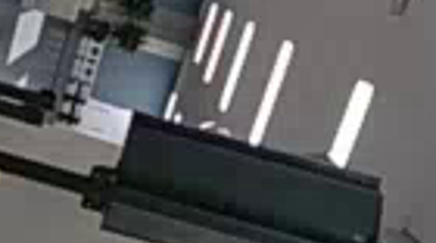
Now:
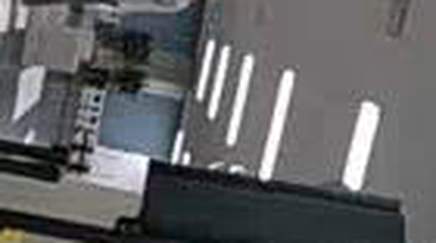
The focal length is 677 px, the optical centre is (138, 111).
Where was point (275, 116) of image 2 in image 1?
[270, 86]
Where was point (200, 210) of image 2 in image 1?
[179, 167]
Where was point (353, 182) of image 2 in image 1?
[339, 157]
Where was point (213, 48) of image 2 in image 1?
[216, 11]
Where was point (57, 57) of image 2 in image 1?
[58, 4]
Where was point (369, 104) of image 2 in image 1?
[363, 82]
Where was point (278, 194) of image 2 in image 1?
[259, 160]
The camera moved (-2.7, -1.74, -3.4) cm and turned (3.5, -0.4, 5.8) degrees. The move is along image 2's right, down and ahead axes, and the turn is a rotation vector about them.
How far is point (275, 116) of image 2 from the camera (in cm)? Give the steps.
Same point in image 1: (270, 86)
Lens distortion: small
Without the rotation = (270, 86) rotated by (-3.5, 0.4, -5.8) degrees = (274, 114)
Disparity in y = 114 − 116 = -2 px, too small to triangulate
Depth by eye ≈ 622.8 cm
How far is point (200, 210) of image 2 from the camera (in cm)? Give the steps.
Same point in image 1: (179, 167)
Lens distortion: small
Without the rotation = (179, 167) rotated by (-3.5, 0.4, -5.8) degrees = (192, 204)
Disparity in x = 192 − 200 = -8 px, too small to triangulate
Depth by eye ≈ 173.6 cm
